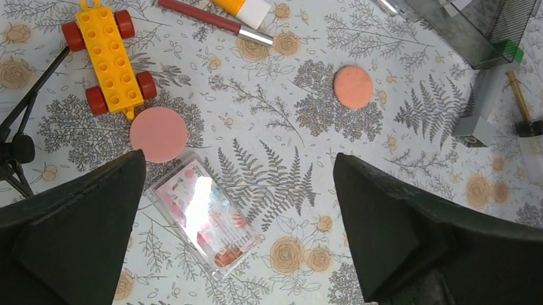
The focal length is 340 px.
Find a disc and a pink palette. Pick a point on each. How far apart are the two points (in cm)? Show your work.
Disc: pixel (158, 134), depth ≈ 32.7 cm
Pink palette: pixel (204, 215), depth ≈ 33.4 cm
Gap in the image plane ≈ 9.2 cm
Depth gap = 33.4 − 32.7 = 0.7 cm
Total distance = √(gap in the image plane² + depth gap²) = √(9.2² + 0.7²) = 9.2 cm
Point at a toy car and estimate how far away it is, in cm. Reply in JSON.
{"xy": [105, 57], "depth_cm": 30.7}
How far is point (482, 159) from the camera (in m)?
0.465
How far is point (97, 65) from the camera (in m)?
0.304
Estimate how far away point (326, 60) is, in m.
0.407
